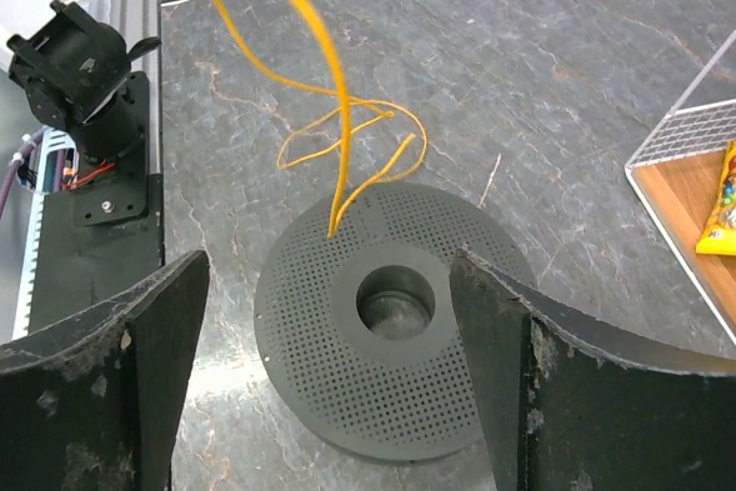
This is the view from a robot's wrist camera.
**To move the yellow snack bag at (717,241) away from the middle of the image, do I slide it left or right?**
right

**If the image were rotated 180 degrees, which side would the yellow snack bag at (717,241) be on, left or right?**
left

